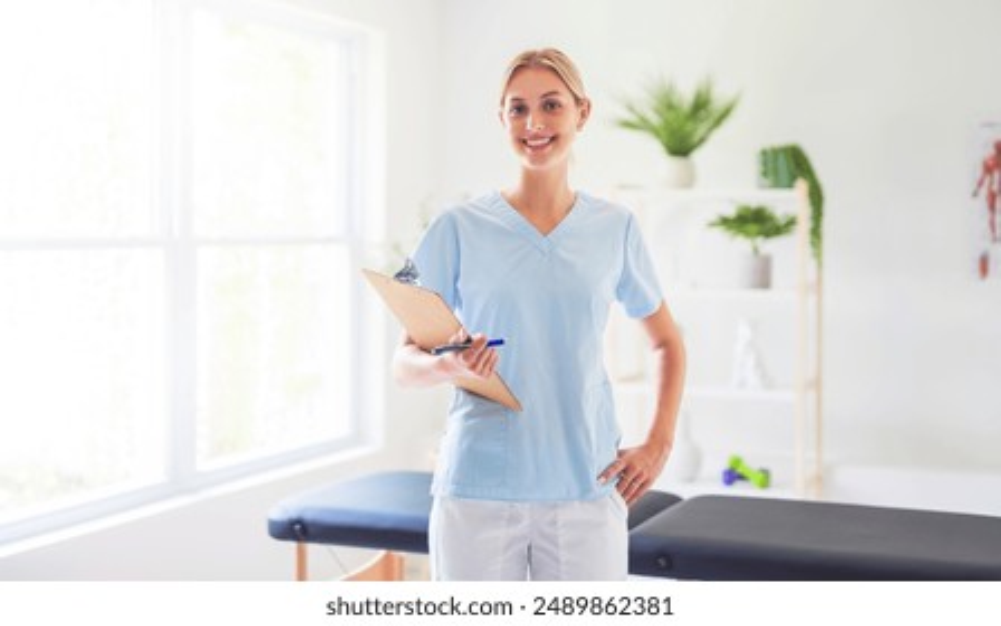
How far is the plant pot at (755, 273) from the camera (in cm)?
389.5
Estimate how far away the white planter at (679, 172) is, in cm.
396.9
